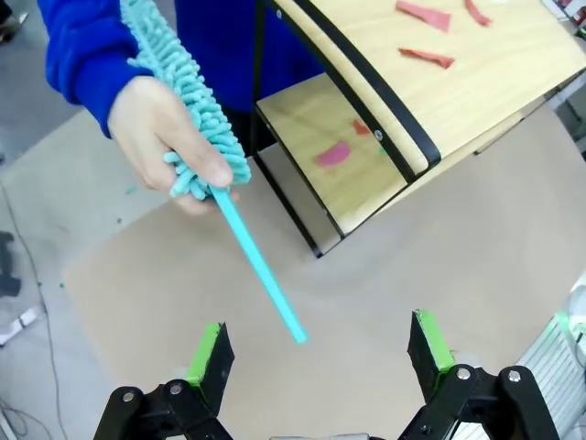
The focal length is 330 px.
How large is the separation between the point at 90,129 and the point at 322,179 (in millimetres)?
1605

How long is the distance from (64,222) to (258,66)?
1489 millimetres

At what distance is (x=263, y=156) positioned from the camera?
55.5 centimetres

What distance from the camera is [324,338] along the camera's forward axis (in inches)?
19.50

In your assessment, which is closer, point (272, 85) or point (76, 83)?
point (76, 83)

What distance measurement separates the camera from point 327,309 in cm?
50.7

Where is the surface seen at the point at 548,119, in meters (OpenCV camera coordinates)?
(0.686, -0.289, 0.689)

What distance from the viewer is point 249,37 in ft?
1.658

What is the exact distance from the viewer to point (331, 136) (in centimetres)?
39.7

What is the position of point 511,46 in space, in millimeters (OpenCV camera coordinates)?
(213, -177, 246)

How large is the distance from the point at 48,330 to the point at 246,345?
1.342m

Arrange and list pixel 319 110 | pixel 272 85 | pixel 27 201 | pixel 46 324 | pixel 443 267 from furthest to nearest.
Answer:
pixel 27 201 > pixel 46 324 > pixel 272 85 > pixel 443 267 > pixel 319 110

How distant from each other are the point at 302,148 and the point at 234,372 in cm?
34.0

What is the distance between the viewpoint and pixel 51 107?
4.761ft

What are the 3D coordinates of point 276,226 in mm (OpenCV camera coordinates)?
(-31, 2, 529)

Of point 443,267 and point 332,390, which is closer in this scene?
point 332,390

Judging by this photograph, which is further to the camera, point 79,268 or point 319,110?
point 79,268

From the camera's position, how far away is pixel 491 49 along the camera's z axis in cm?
23.8

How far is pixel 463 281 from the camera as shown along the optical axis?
54.5 cm

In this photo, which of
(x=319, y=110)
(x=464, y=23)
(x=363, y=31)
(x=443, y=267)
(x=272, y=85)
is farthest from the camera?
(x=272, y=85)

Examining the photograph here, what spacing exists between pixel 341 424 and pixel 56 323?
141.6cm

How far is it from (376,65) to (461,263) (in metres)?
0.456

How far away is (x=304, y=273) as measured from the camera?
51.6cm
